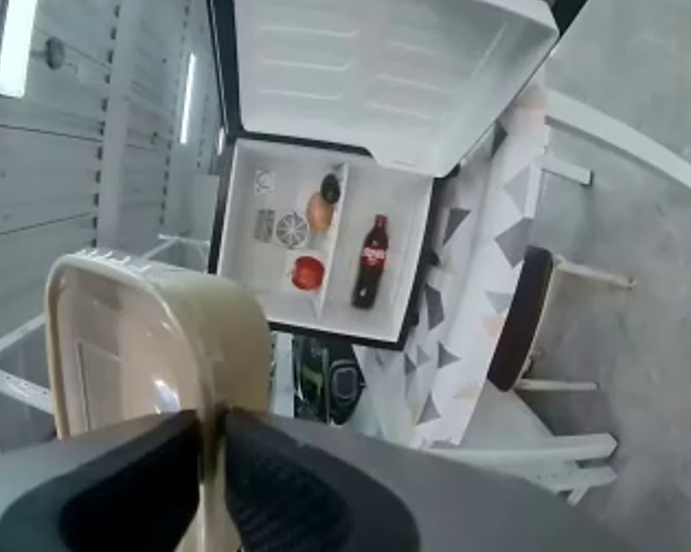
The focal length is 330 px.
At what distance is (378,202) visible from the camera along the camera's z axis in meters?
0.878

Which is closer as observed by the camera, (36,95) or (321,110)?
(321,110)

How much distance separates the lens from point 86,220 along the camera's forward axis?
93.77 inches

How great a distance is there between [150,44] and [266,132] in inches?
146.22

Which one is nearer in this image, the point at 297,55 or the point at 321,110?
the point at 297,55

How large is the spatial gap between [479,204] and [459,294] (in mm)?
165

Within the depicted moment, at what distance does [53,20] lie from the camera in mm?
1296

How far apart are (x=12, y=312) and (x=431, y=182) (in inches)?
104.68

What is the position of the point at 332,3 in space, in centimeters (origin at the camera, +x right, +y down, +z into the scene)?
(0.9, -32.6, 34.0)

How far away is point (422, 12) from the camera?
1.155ft

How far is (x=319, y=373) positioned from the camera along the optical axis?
4.327 ft

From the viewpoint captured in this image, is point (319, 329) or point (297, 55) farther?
point (319, 329)

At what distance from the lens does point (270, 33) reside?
14.85 inches

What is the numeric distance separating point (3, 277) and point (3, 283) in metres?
0.051

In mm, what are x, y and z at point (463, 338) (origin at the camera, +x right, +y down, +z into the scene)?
(214, 110, 624)

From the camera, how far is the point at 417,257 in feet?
2.426

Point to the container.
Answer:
[148,342]

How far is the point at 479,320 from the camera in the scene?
2.005ft
